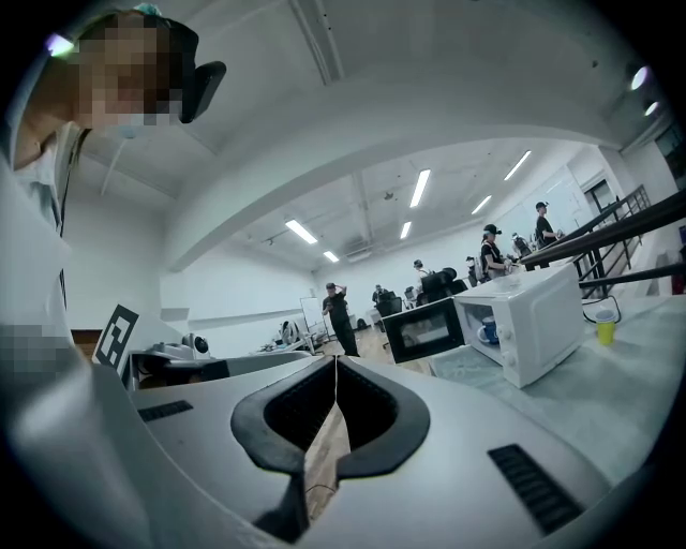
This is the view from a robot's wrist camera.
(1) I'd like the distance from the camera to the spot at pixel (298, 207). [mm] Use a full sentence.
Solution: From the viewpoint of this photo, the spot at pixel (298, 207) is 3170 mm away.
(2) Camera-to-spot at pixel (203, 247) range (mm)? Use a full sentence.
Solution: In camera coordinates, the spot at pixel (203, 247) has a depth of 1443 mm.
(3) Can you tell how far the spot at pixel (307, 128) is from the camera (mm)? Use a full sentence.
Solution: Looking through the camera, the spot at pixel (307, 128) is about 1133 mm away.
(4) Where along the depth axis is the spot at pixel (486, 314), counting from the camera (mm)? Use a full sentence.
Solution: The z-distance from the camera to the spot at pixel (486, 314) is 583 mm.
(5) Give the depth of the spot at pixel (406, 240) relative to the camera. [mm] Use a full sentence.
Solution: Looking through the camera, the spot at pixel (406, 240) is about 5157 mm away.
(6) Checking: how far is the spot at pixel (317, 127) from my camera right now (mm)? Use a full sentence.
Solution: Judging by eye, the spot at pixel (317, 127) is 1107 mm from the camera.
(7) Report the depth value at the spot at pixel (328, 162). [mm] Use a full sentence.
Solution: The spot at pixel (328, 162) is at a depth of 1044 mm.
(8) How far is the spot at pixel (486, 314) located from the spot at pixel (406, 240) (mm)? Use a full sentence.
Solution: The Euclidean distance from the spot at pixel (486, 314) to the spot at pixel (406, 240) measures 5007 mm.
